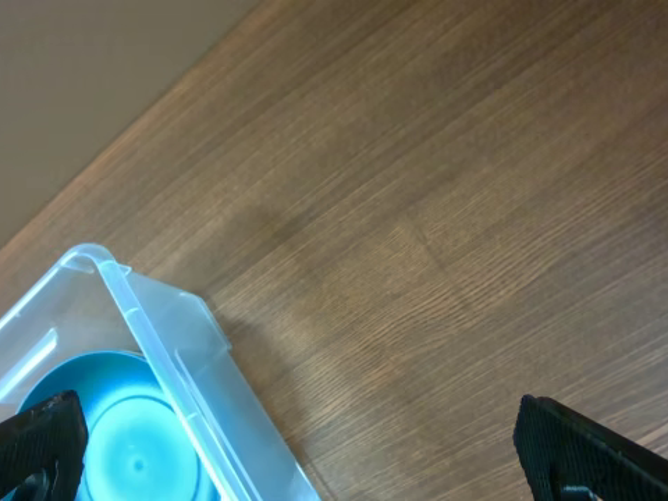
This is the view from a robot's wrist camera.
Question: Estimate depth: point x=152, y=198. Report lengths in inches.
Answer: 18.5 in.

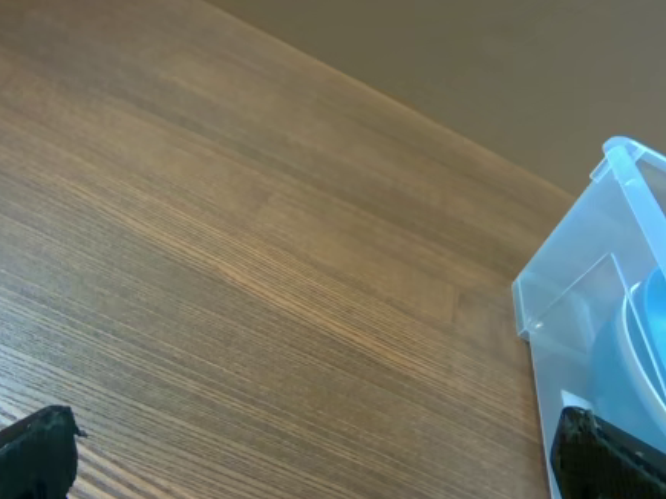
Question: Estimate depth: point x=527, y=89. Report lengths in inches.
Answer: 22.0 in.

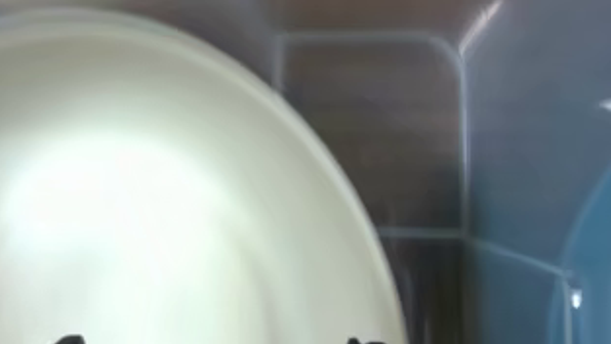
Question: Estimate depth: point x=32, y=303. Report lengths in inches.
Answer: 9.3 in.

